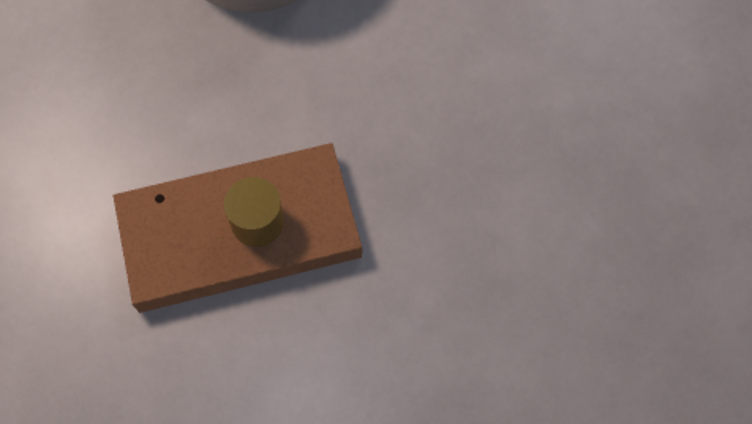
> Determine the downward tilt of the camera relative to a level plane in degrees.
approx. 68°
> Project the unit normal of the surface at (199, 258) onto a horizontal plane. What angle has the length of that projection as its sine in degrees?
approx. 0°
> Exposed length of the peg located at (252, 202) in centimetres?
approx. 3 centimeters
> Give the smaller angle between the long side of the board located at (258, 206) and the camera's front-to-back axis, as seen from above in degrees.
approx. 70°
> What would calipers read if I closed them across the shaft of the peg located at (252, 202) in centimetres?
approx. 3 centimeters
